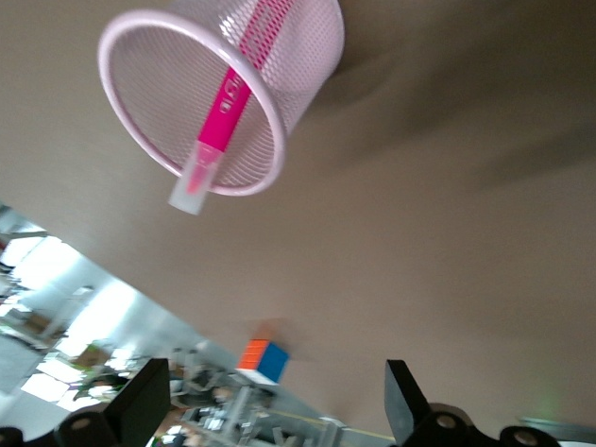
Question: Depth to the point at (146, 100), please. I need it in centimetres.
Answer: 18.7 cm.

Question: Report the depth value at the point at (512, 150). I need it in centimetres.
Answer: 21.4 cm.

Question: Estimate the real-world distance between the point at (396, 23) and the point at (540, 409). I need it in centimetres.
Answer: 51.1 cm.

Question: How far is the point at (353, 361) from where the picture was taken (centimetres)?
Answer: 58.2 cm.

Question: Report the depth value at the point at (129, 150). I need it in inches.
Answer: 14.5 in.

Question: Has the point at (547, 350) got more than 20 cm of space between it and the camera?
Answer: Yes.

